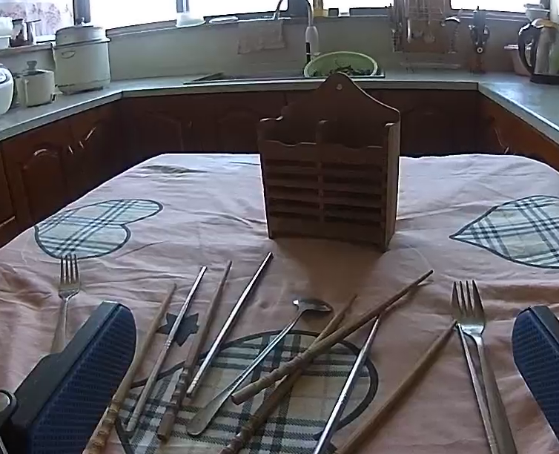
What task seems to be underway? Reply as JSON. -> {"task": "sorting the cutlery into the holder"}
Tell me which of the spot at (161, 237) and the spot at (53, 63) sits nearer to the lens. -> the spot at (161, 237)
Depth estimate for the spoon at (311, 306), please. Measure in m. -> 0.367 metres
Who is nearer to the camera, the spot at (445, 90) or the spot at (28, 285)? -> the spot at (28, 285)
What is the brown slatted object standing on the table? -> It is a wooden utensil holder.
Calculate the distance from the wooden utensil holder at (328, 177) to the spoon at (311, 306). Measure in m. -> 0.144 metres
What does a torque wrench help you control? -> It helps you control how tightly a bolt or nut is turned.
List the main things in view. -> Chopsticks, forks, spoon, wooden holder, tablecloth, cabinets, countertop, green basin.
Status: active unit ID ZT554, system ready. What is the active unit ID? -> The active unit ID is ZT554.
